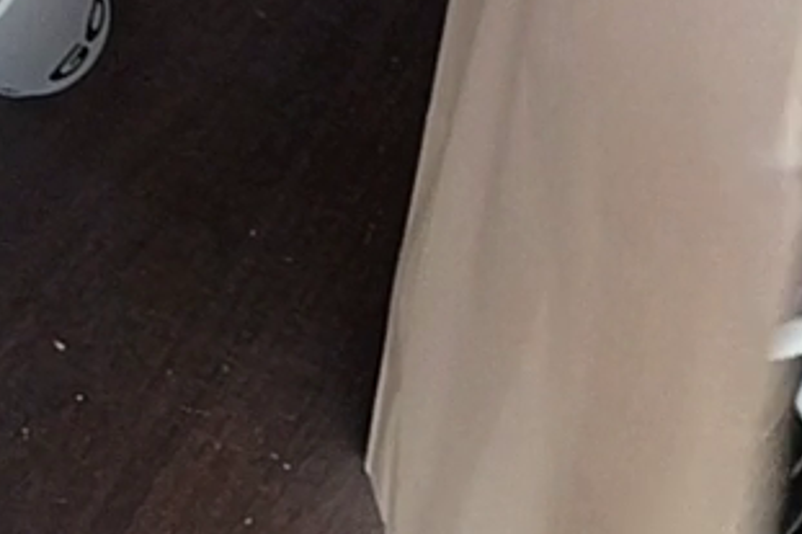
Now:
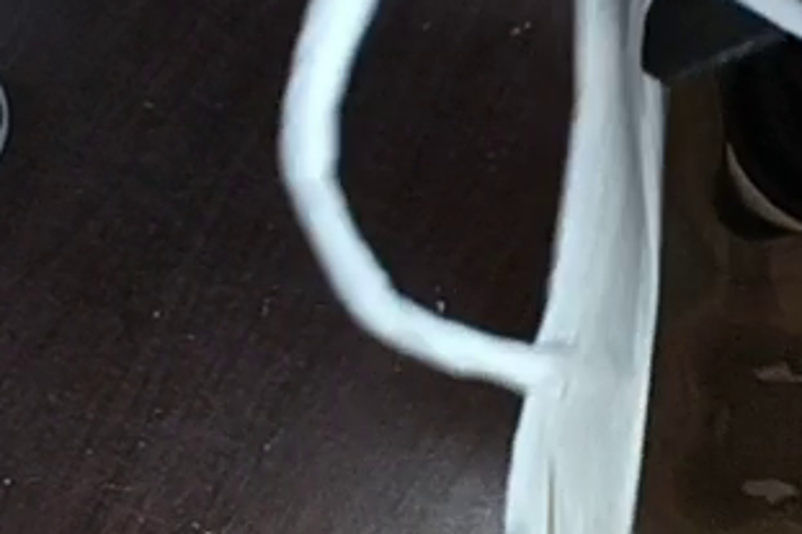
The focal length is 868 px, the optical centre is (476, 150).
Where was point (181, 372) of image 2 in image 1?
[274, 295]
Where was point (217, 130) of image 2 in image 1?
[332, 45]
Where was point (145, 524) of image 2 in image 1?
[221, 452]
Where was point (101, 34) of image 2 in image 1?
out of view
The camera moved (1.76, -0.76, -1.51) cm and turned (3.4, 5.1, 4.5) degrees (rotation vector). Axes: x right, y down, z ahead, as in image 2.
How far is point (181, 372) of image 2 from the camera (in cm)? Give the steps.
Match in image 1: (274, 295)
Lens distortion: too large to triangulate
Depth ≈ 31.9 cm
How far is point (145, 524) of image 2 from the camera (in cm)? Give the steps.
Match in image 1: (221, 452)
Lens distortion: too large to triangulate
Depth ≈ 30.4 cm
